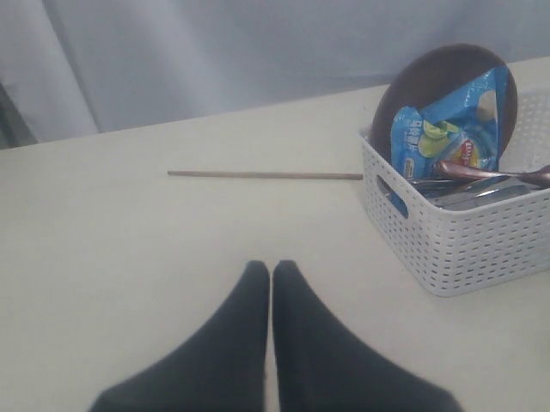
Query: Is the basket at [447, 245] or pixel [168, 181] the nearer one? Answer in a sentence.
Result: The basket at [447, 245] is in front.
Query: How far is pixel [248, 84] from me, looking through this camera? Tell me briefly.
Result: About 69 cm.
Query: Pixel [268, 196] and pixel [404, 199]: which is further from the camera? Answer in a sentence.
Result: The more distant is pixel [268, 196].
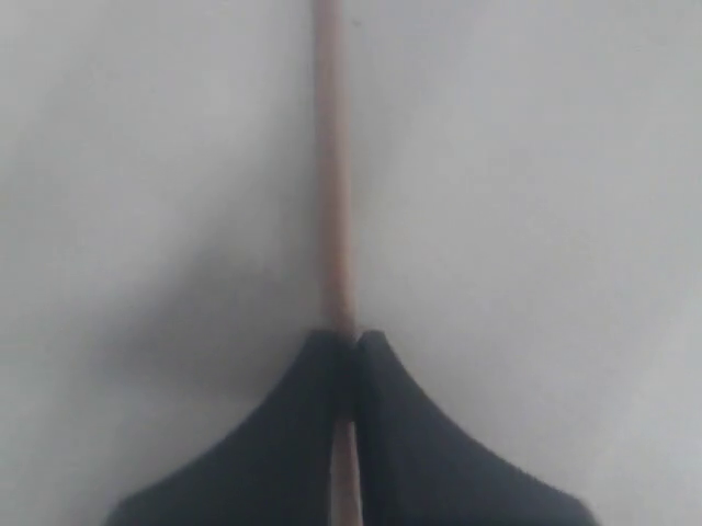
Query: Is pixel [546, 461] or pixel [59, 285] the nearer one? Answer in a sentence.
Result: Pixel [59, 285] is in front.
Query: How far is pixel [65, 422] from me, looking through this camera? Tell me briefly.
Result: About 12 cm.
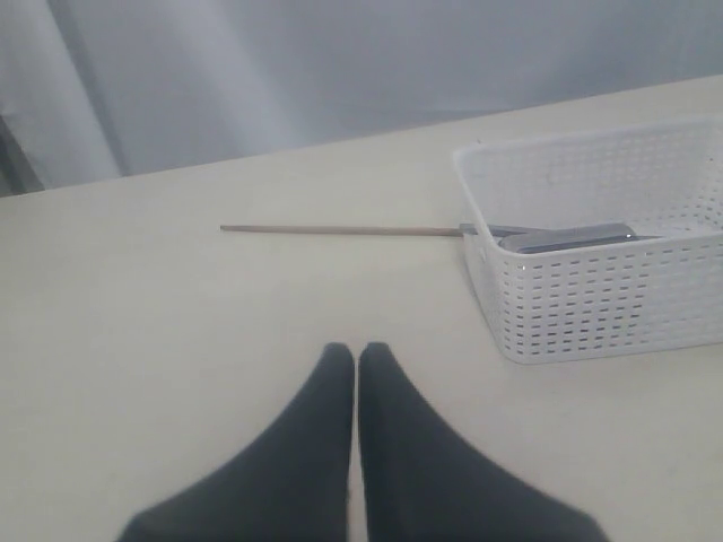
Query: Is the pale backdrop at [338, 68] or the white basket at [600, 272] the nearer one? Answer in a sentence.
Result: The white basket is in front.
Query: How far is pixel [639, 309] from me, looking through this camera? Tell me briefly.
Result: About 35 cm.
